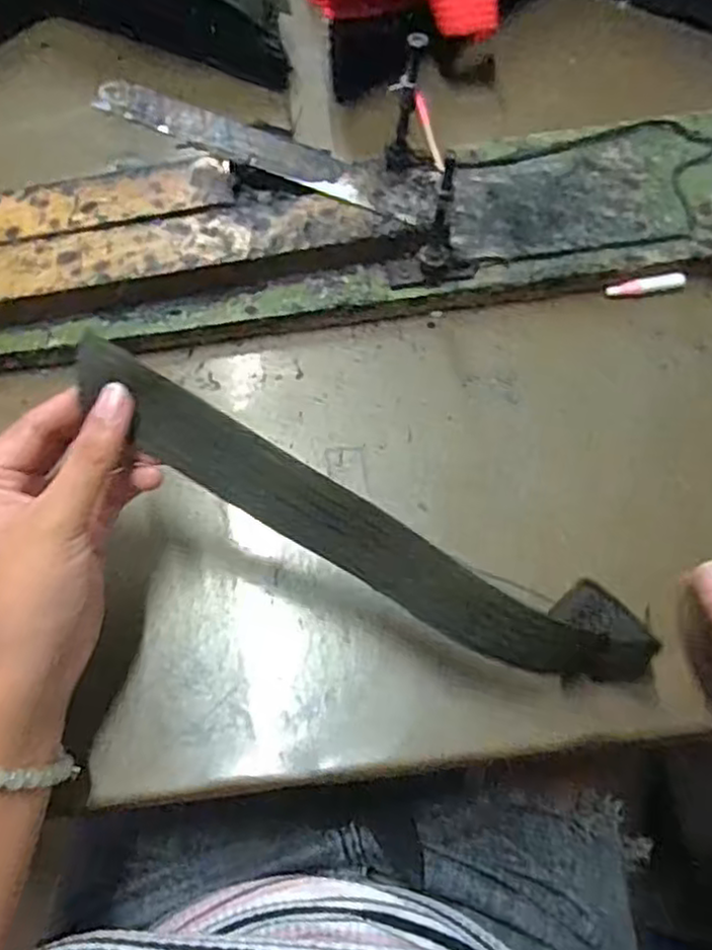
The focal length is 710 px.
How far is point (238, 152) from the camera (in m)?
0.415
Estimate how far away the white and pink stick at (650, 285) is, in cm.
41.8
